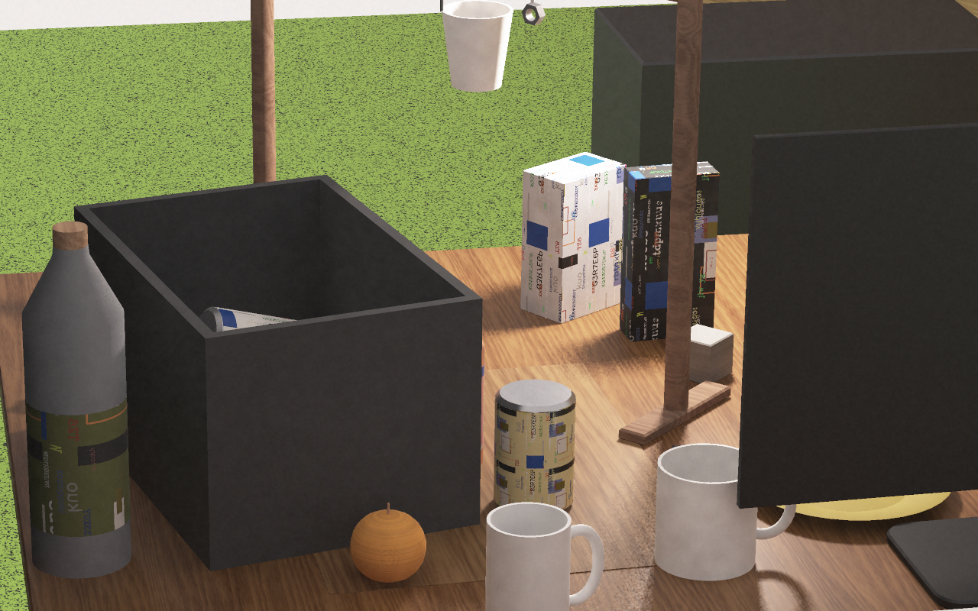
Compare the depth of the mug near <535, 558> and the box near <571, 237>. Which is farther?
The box.
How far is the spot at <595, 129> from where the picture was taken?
About 15.8 ft.
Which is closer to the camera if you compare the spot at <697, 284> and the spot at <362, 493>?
The spot at <362, 493>.
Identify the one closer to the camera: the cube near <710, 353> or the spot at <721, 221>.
The cube near <710, 353>.
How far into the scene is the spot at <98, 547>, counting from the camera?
About 9.1 ft.
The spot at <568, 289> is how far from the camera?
About 11.1 ft.
